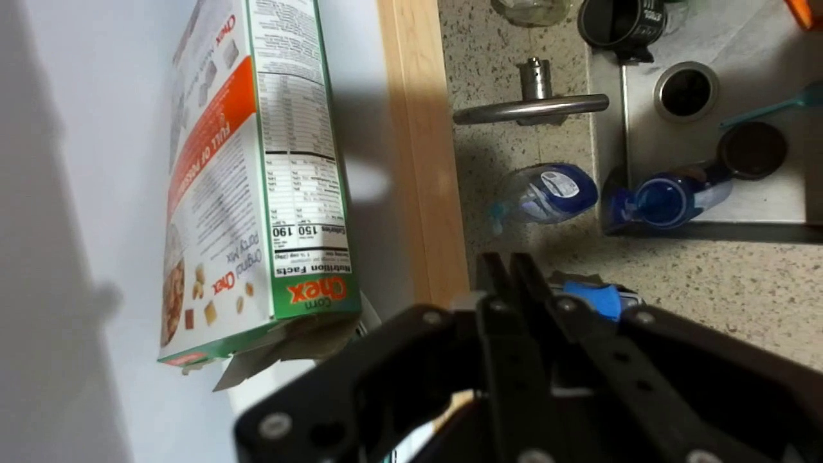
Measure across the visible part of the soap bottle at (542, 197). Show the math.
True size ≈ 11.3 cm
Opposite edges: (536, 165), (547, 223)
Apparent size = √((547 − 536)² + (223 − 165)²) = 59 px
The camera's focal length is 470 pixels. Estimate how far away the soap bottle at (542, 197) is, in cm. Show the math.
Depth = focal length × true size ÷ apparent size = 470 × 11.3 ÷ 59 = 90.0 cm
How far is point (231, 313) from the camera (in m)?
0.302
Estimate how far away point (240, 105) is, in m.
0.311
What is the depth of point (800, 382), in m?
0.096
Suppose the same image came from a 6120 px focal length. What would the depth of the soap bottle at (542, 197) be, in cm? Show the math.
Depth = focal length × true size ÷ apparent size = 6120 × 11.3 ÷ 59 = 1172.1 cm
